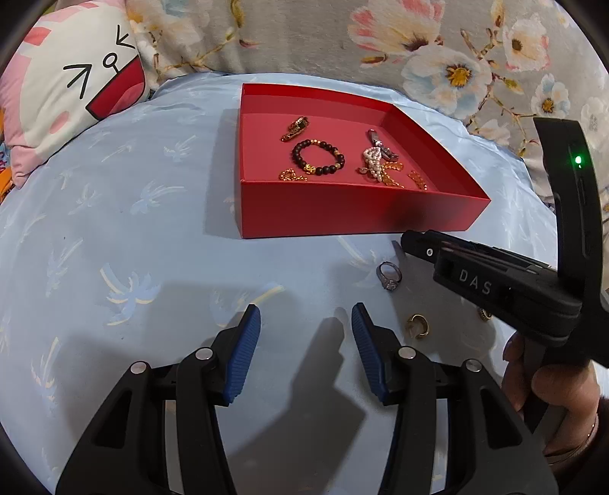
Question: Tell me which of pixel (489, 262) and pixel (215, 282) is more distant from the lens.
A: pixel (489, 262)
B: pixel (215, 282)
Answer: B

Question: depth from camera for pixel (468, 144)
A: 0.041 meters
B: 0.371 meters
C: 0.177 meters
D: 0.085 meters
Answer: B

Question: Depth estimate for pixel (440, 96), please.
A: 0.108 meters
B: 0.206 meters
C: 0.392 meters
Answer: C

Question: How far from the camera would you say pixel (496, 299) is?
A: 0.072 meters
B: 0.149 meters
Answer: A

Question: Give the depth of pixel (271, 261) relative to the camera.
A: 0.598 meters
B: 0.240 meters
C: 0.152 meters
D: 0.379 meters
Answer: C

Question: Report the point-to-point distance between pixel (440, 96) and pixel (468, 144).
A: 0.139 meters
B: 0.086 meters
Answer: A

